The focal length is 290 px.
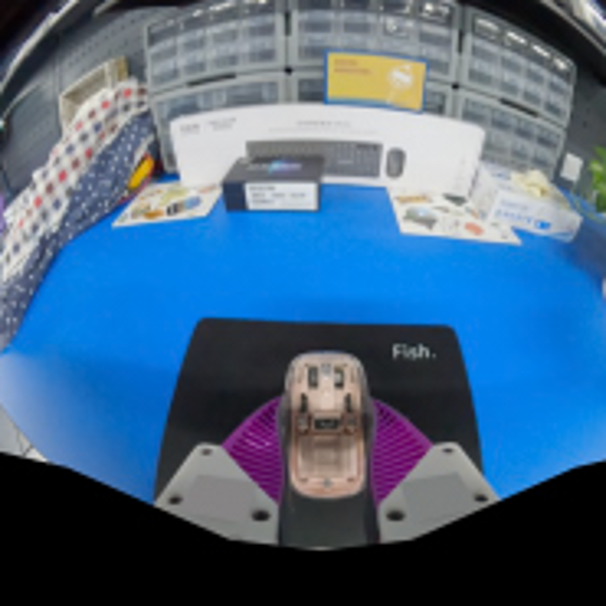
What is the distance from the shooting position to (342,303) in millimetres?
293

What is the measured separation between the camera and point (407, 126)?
1.173 ft

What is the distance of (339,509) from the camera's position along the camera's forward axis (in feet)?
0.540

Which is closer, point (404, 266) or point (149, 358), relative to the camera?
point (149, 358)

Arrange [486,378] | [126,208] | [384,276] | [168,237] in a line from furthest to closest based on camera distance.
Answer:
[126,208], [168,237], [384,276], [486,378]

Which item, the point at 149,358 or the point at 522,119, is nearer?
the point at 149,358

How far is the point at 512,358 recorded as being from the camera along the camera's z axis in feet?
0.759

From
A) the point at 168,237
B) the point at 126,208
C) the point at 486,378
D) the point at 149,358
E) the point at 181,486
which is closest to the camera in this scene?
the point at 181,486

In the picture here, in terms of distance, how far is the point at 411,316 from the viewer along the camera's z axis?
277mm

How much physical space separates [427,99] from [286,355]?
465mm

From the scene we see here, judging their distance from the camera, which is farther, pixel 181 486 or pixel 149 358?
pixel 149 358

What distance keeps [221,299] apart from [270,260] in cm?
7.9

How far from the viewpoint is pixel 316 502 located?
6.66 inches

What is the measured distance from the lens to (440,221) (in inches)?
15.08

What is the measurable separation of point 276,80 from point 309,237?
0.298 metres

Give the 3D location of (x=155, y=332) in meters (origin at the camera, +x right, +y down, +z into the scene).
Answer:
(-0.159, 0.033, 0.279)

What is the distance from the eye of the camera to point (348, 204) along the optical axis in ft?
1.378

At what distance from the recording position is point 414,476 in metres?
0.080

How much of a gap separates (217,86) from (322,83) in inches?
7.51

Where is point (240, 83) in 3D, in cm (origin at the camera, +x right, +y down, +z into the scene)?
(-11.7, -38.1, 38.3)

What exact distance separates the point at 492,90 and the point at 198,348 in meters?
0.608

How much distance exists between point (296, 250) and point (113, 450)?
310 mm

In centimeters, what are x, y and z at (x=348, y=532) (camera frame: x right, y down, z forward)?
(2.9, 16.5, 15.2)
